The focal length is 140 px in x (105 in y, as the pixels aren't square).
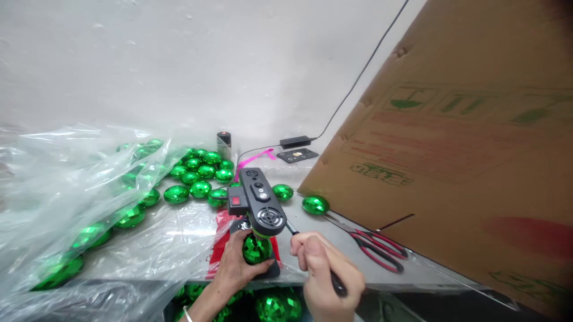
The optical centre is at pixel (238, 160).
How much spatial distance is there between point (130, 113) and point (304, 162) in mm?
791

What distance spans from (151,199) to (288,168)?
0.468m

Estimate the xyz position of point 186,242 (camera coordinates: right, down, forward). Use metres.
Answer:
(-0.134, 0.282, 0.362)

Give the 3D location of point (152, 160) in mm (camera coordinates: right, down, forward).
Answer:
(-224, -3, 365)

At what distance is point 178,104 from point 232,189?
58.8 cm

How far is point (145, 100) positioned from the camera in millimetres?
602

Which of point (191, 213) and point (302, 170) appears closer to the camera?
point (191, 213)

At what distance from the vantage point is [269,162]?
1.661ft

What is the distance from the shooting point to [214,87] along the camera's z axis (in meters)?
0.575

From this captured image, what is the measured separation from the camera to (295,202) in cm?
49.4

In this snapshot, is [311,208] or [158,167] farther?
[311,208]

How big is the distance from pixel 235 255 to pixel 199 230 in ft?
0.482

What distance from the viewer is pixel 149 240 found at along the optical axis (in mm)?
364

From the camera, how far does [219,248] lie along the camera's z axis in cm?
35.0

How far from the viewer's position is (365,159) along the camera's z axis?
331 mm

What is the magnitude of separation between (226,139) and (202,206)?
1.137 feet

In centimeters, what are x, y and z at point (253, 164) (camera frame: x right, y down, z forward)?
(5.3, 1.9, 49.1)

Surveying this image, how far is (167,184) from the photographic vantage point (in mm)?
557

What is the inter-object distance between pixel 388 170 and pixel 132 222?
0.645 m

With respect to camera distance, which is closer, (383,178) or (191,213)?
(383,178)

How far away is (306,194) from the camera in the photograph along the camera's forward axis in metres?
0.491

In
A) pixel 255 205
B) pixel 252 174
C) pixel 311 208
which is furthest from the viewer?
pixel 311 208

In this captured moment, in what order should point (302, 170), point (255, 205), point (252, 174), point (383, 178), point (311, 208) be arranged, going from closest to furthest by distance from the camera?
point (255, 205)
point (252, 174)
point (383, 178)
point (311, 208)
point (302, 170)
